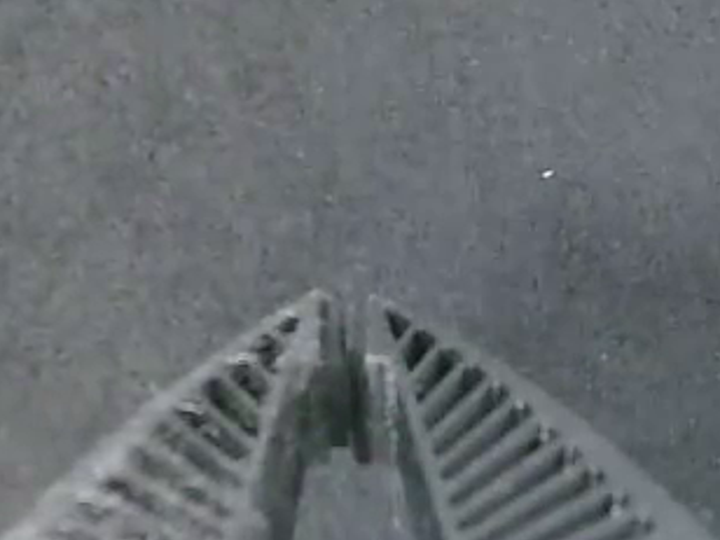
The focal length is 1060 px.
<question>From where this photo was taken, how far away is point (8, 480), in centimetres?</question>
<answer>17.1 cm</answer>
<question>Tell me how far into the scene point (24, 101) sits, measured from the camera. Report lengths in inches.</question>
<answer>7.2 in</answer>
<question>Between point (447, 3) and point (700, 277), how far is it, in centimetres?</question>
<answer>6.5 cm</answer>
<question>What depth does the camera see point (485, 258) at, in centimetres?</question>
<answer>17.6 cm</answer>
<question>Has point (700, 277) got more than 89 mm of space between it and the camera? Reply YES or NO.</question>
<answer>YES</answer>
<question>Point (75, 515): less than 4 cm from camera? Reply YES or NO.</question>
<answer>NO</answer>
